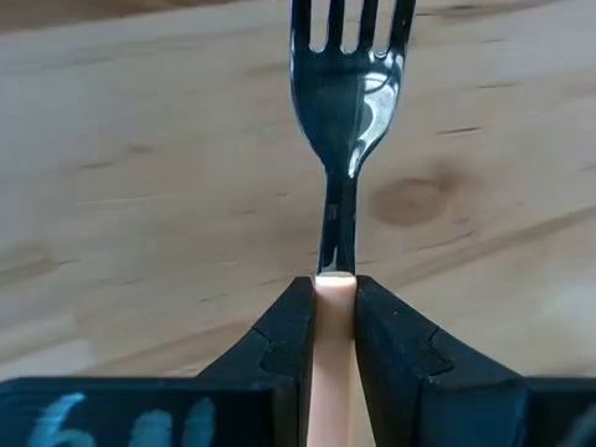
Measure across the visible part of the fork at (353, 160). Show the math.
Real size ~ 5.1 cm
Edges: (353, 51), (353, 271)
Apparent size = 271 - 51 = 220 px
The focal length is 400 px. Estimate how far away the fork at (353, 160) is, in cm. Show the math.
Distance = focal length * real size / apparent size = 400 * 5.1 / 220 = 9.3 cm
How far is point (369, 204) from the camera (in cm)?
13.0
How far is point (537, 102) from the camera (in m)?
0.14
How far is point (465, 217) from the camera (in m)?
0.14
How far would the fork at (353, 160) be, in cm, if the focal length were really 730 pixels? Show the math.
Distance = focal length * real size / apparent size = 730 * 5.1 / 220 = 16.9 cm
